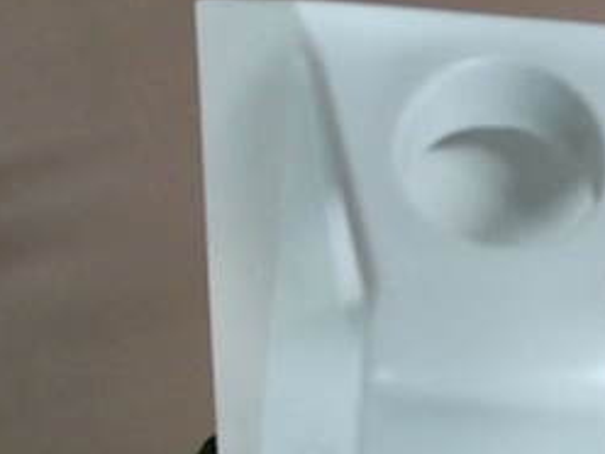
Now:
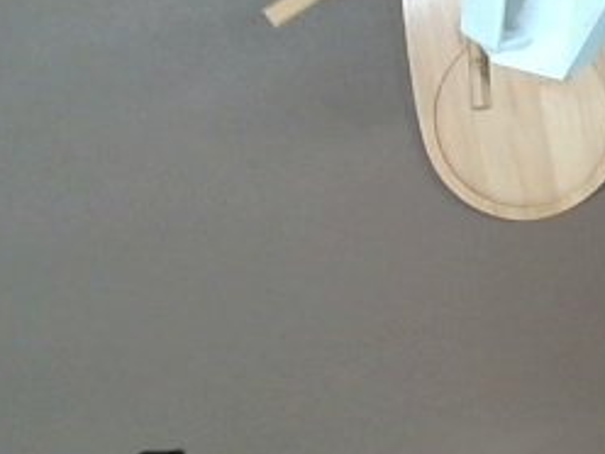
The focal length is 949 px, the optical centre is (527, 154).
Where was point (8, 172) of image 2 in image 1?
out of view
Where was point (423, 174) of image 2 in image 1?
out of view
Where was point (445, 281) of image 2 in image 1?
out of view
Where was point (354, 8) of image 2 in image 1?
out of view
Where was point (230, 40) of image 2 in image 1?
out of view
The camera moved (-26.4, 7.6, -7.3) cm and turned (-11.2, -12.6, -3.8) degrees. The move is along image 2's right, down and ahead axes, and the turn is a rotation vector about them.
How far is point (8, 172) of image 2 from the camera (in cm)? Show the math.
Same point in image 1: out of view, so can't triangulate
Depth ≈ 65.6 cm
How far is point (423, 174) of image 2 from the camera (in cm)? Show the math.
Same point in image 1: out of view, so can't triangulate
Depth ≈ 64.7 cm
